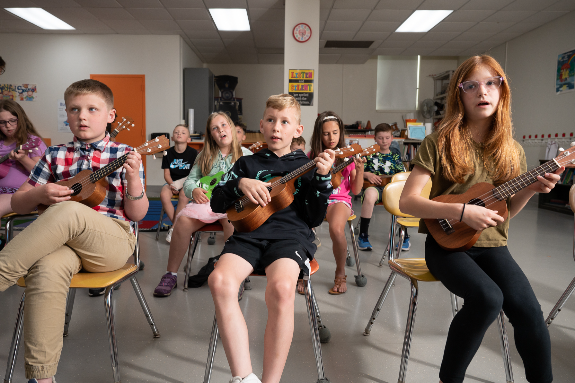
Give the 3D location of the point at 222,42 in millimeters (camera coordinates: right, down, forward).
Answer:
(-1188, -2697, 6882)

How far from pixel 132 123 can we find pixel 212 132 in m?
0.50

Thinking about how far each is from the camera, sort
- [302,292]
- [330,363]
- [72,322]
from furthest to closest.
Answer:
[302,292] → [72,322] → [330,363]

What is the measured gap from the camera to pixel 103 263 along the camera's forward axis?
4.19ft

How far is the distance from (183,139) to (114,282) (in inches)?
95.0

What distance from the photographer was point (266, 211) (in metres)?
1.37

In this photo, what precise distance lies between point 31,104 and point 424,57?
7.67m

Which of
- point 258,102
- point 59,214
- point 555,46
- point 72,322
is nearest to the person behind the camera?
point 59,214

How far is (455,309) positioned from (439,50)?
22.7 ft

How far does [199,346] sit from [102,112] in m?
1.00

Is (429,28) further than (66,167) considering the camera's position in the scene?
Yes

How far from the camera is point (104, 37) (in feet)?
20.7

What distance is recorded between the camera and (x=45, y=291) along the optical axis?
1.08 m

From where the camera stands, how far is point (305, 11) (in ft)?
15.6

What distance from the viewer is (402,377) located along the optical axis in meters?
1.28

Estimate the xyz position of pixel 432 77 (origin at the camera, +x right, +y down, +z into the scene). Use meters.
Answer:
(3.10, -2.44, 8.28)

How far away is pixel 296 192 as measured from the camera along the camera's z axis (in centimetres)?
147

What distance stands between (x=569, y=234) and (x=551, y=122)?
281 centimetres

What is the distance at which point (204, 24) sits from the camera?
585cm

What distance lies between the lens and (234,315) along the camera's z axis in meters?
1.10

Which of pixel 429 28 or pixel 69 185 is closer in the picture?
pixel 69 185

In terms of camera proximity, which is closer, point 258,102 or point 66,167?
point 66,167

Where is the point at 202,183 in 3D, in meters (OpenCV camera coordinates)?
(-0.51, -0.05, 2.28)
